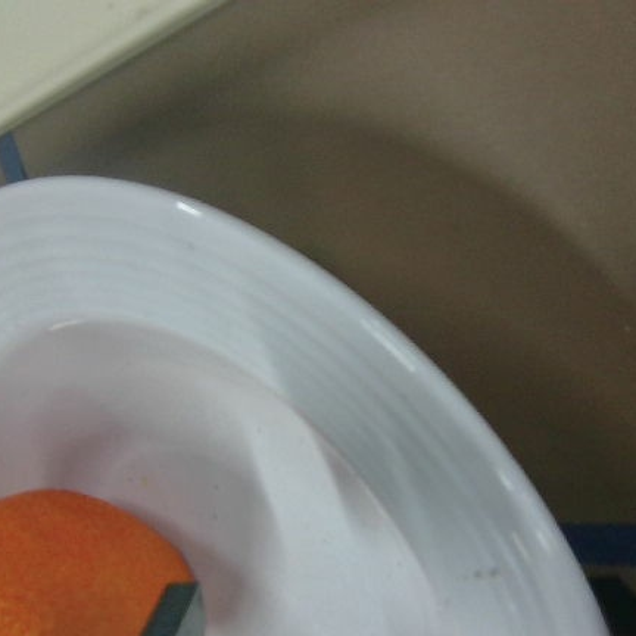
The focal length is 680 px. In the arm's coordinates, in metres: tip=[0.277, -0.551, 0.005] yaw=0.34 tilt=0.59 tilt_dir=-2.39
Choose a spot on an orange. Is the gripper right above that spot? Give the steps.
Orange: pixel (36, 588)
Spot straight below the gripper: (390, 604)
Offset right in the image ≈ -0.069 m
Offset up in the image ≈ 0.007 m
Image right, in the arm's axes = (cos(yaw), sin(yaw)) = (cos(0.34), sin(0.34)) = (0.943, 0.333)
Image up, in the arm's axes = (-sin(yaw), cos(yaw)) = (-0.333, 0.943)
Move = offset right × image right + offset up × image up = -0.069 × (0.943, 0.333) + 0.007 × (-0.333, 0.943) = (-0.067, -0.016) m
Target = tip + move = (0.277, -0.551) + (-0.067, -0.016) = (0.210, -0.567) m
Distance to move = √((-0.067)² + (-0.016)²) = 0.069 m
Lined up (within 0.02 m)? 0.069 ≥ 0.02, so no
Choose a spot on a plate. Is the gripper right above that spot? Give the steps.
Plate: pixel (108, 339)
Spot straight below the gripper: (390, 604)
Offset right in the image ≈ -0.069 m
Offset up in the image ≈ 0.059 m
Image right, in the arm's axes = (cos(yaw), sin(yaw)) = (cos(0.34), sin(0.34)) = (0.943, 0.333)
Image up, in the arm's axes = (-sin(yaw), cos(yaw)) = (-0.333, 0.943)
Move = offset right × image right + offset up × image up = -0.069 × (0.943, 0.333) + 0.059 × (-0.333, 0.943) = (-0.085, 0.033) m
Target = tip + move = (0.277, -0.551) + (-0.085, 0.033) = (0.192, -0.518) m
Distance to move = √((-0.085)² + 0.033²) = 0.091 m
Lined up (within 0.02 m)? 0.091 ≥ 0.02, so no
